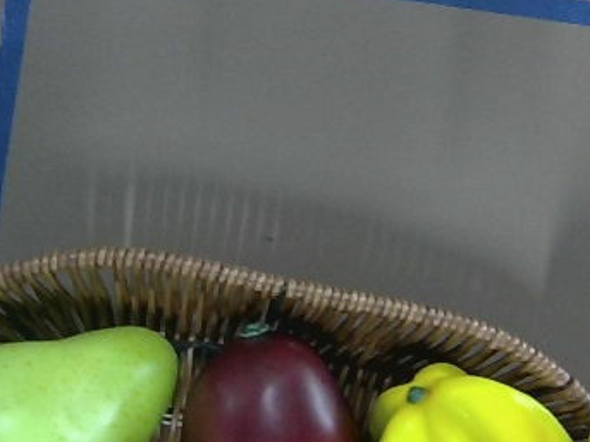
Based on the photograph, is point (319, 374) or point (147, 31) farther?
point (147, 31)

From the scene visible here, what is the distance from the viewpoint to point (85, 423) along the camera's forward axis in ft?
0.807

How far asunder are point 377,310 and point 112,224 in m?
0.109

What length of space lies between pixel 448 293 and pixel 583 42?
11.4cm

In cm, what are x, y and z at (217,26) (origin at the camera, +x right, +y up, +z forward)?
(-3.0, 7.6, 30.3)

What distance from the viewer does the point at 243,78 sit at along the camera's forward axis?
0.307 meters

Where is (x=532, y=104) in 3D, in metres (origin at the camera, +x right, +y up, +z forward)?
(0.094, 0.047, 0.318)

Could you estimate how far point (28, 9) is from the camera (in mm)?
296

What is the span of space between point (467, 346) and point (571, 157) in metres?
0.093

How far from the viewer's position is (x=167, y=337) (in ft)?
0.942

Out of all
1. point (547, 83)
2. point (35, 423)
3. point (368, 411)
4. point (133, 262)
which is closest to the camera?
point (35, 423)

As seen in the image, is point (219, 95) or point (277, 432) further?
point (219, 95)

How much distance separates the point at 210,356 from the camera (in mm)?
284

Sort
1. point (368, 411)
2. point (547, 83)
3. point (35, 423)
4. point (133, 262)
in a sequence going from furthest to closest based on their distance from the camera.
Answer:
point (547, 83) → point (368, 411) → point (133, 262) → point (35, 423)

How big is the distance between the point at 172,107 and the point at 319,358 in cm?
11.1

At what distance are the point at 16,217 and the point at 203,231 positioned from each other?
7.3cm

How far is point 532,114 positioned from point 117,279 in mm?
174

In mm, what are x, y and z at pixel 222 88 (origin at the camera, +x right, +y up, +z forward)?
(-28, 52, 307)

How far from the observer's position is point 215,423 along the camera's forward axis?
0.836 feet

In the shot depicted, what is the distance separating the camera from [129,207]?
0.309 meters

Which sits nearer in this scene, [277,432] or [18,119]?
[277,432]

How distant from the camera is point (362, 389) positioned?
0.989 ft

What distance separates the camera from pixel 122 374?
256 millimetres
